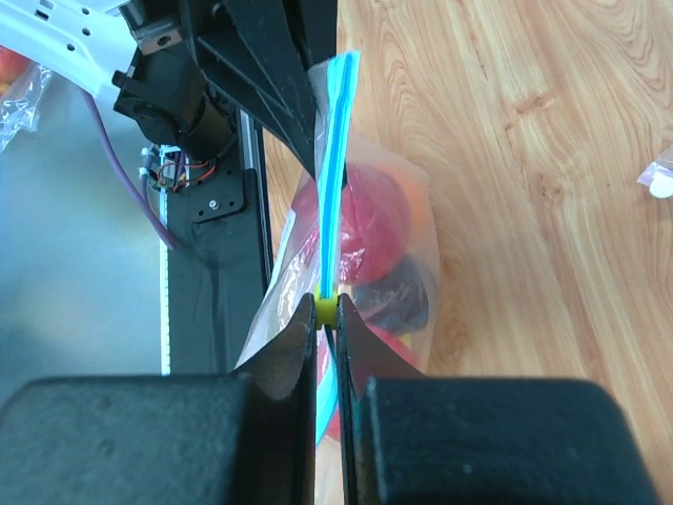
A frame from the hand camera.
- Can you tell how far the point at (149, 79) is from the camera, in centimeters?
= 36
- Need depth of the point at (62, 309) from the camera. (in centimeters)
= 50
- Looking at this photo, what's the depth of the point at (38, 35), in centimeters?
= 32
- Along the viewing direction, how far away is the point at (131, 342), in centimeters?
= 46
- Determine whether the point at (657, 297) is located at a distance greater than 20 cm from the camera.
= Yes.
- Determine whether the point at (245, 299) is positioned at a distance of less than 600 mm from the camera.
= Yes.
